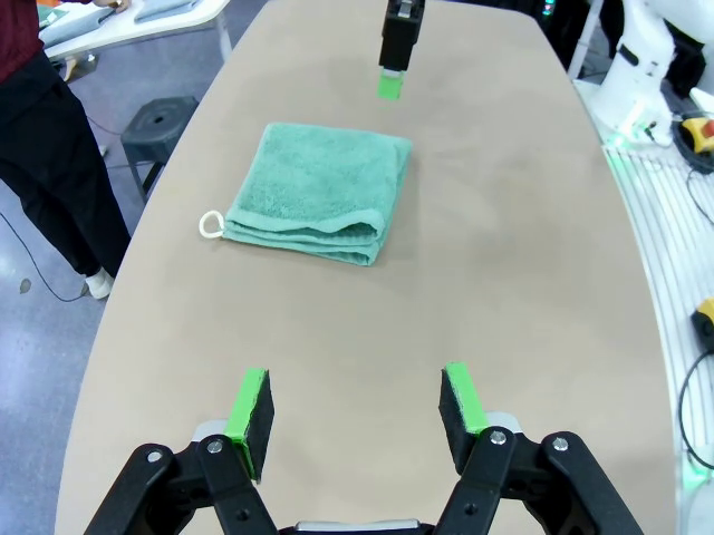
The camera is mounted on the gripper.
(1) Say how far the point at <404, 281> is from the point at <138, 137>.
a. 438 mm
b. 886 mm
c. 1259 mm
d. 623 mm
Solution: c.
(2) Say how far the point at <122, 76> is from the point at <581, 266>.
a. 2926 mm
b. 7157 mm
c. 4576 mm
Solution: a.
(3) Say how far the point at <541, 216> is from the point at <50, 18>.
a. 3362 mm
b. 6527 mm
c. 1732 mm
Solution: c.
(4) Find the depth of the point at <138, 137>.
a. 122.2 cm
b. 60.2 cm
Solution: a.
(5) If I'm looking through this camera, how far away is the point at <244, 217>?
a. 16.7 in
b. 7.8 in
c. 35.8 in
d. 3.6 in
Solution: a.
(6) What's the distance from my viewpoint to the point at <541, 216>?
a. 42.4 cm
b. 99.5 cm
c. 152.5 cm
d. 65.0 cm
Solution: a.
